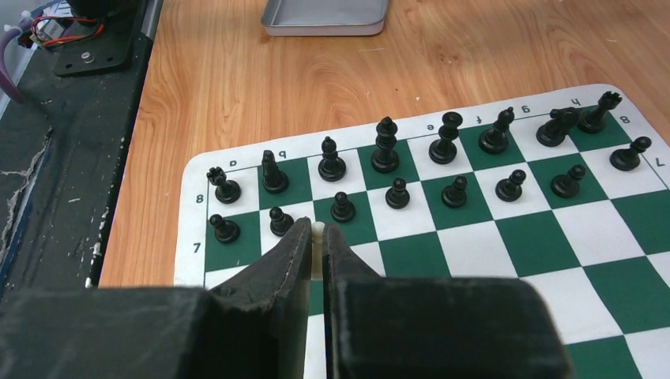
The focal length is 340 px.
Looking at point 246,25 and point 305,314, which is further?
point 246,25

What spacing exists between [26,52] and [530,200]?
49.0 cm

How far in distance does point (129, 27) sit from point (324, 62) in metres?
0.212

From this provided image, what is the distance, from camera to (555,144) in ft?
0.766

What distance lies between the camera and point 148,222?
9.37 inches

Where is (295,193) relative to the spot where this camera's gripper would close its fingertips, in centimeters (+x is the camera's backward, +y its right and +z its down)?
(-8.7, -1.9, -1.4)

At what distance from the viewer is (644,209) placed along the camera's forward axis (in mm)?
206

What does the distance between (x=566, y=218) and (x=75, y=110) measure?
1.297 ft

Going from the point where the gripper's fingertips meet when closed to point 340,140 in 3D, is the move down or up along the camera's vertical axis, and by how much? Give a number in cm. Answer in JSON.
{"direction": "up", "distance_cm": 5.4}

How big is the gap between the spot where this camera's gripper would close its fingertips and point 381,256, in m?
0.073

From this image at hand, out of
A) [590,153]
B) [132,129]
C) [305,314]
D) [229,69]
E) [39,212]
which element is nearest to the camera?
[305,314]

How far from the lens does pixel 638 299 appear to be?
182 mm

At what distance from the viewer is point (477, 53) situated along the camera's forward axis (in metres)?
0.290

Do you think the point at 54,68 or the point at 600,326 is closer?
the point at 600,326

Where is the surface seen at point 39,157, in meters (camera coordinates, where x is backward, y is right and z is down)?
(-0.273, -0.238, -0.024)

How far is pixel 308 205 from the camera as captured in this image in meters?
0.230

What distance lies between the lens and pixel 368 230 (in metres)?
0.217

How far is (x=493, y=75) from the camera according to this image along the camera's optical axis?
27.6 centimetres

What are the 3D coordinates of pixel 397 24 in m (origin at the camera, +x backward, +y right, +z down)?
(-0.320, 0.063, -0.155)

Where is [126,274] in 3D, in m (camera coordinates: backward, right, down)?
(-0.220, -0.134, 0.057)

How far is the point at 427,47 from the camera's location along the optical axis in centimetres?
30.0

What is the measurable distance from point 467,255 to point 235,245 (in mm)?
145

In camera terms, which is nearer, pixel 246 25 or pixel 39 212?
pixel 39 212

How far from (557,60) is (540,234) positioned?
16.3 cm

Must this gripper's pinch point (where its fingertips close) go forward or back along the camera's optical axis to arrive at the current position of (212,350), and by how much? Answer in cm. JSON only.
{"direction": "back", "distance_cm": 11.2}

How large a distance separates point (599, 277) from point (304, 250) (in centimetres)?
18.2

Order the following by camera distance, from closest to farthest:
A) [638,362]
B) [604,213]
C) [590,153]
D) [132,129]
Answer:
[638,362] → [604,213] → [590,153] → [132,129]
